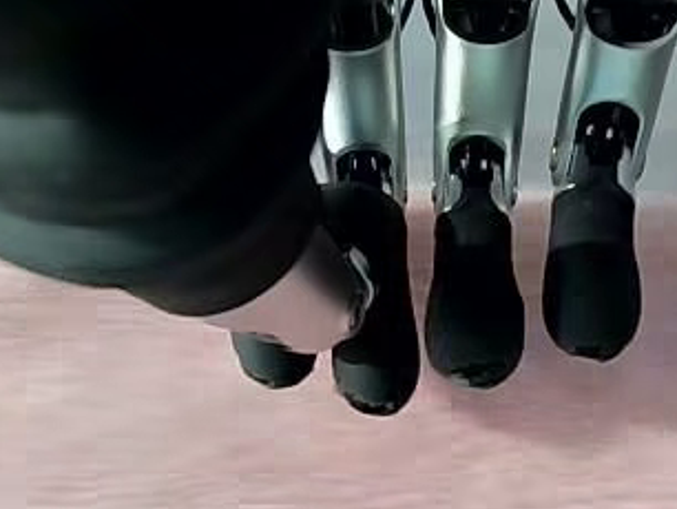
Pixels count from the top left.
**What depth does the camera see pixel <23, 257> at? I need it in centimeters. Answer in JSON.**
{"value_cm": 7.5}

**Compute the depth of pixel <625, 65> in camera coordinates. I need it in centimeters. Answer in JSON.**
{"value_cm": 12.8}

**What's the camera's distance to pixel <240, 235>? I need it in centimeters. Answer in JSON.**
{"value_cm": 7.7}

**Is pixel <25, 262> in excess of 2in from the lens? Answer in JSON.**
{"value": true}

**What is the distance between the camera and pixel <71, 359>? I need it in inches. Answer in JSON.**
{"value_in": 6.6}

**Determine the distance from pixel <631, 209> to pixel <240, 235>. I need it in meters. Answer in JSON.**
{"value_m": 0.090}

